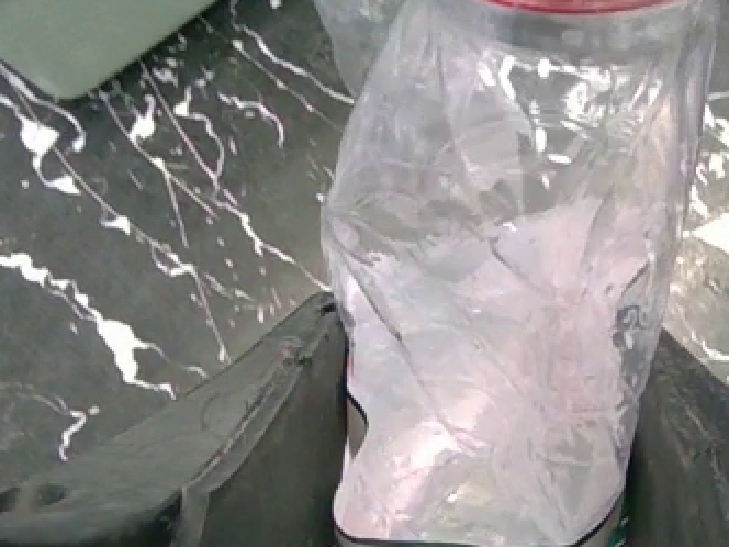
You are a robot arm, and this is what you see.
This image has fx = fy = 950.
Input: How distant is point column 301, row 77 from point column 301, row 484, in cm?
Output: Approximately 33.6 centimeters.
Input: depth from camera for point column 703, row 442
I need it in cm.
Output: Approximately 8.7 centimeters.
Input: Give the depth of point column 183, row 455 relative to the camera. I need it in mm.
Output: Approximately 90 millimeters.
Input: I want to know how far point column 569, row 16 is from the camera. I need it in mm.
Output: Approximately 79 millimeters.
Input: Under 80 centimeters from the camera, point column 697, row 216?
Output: Yes.
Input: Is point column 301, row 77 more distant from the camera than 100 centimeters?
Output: No.
